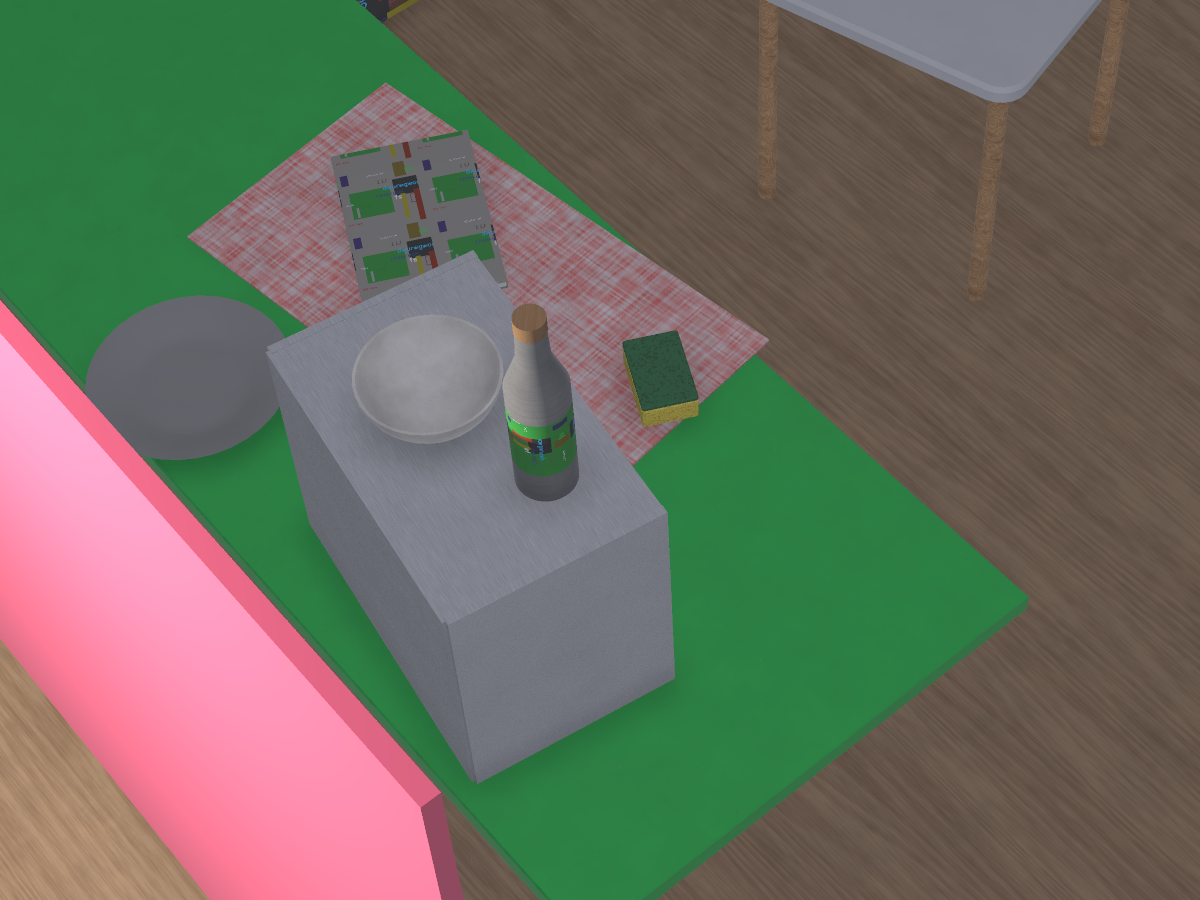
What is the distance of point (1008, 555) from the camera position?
11.401 feet

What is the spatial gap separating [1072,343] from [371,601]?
1572 millimetres

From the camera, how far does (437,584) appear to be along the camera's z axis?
7.221ft

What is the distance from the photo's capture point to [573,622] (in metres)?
2.287

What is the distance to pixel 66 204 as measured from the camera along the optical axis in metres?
2.893

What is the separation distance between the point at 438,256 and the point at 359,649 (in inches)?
20.30

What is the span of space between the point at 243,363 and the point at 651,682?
0.623 metres

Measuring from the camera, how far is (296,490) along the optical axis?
8.646ft

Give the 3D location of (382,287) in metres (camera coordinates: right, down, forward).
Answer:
(-0.246, -0.184, 2.777)

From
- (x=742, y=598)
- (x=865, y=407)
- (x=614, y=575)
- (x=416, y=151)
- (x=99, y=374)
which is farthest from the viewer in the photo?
(x=865, y=407)

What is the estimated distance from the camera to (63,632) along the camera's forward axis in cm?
292.3

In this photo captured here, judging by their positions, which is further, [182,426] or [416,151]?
[416,151]

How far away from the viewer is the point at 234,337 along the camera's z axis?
2.753m

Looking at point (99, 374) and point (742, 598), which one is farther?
point (99, 374)

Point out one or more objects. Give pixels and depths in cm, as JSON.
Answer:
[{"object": "bowl", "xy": [428, 378], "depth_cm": 233.3}, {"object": "book", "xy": [414, 210], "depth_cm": 284.3}]

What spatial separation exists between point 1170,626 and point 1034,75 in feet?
2.572

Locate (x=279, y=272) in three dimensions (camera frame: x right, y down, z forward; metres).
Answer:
(-0.367, -0.203, 2.813)

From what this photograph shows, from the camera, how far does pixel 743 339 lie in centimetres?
272.3
